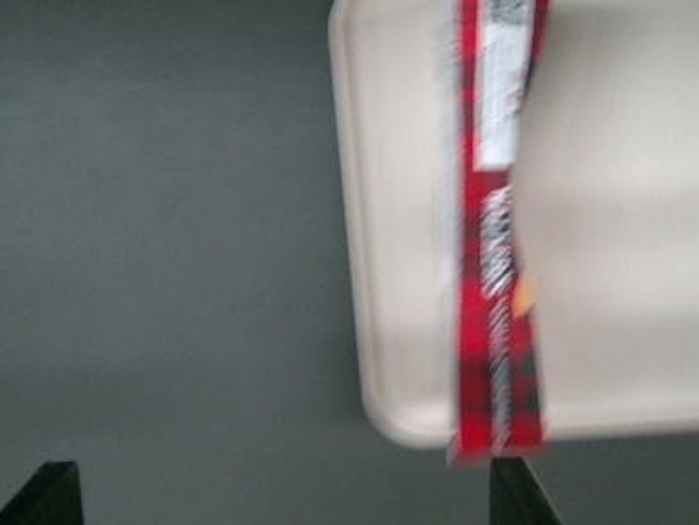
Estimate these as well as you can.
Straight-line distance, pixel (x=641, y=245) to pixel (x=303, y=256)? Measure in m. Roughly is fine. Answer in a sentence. It comes to 0.19 m.
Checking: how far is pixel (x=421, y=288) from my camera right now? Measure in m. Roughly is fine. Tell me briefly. Approximately 0.40 m.
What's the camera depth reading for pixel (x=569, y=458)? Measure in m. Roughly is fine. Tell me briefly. 0.42 m.
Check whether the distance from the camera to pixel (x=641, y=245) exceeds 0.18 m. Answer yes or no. yes
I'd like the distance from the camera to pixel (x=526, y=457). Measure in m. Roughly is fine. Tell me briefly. 0.42 m or so.
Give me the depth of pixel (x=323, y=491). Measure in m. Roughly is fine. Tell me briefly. Estimated at 0.43 m.
